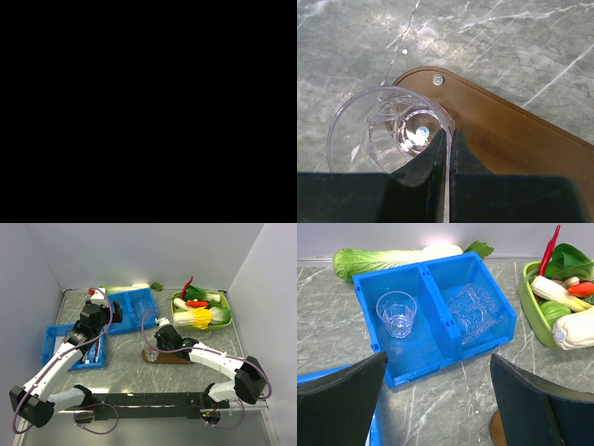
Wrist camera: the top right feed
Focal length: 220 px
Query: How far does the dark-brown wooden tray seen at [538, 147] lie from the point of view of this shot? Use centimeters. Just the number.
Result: 22.1
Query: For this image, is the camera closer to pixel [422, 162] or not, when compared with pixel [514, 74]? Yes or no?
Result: yes
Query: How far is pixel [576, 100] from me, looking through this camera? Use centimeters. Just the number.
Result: 23.6
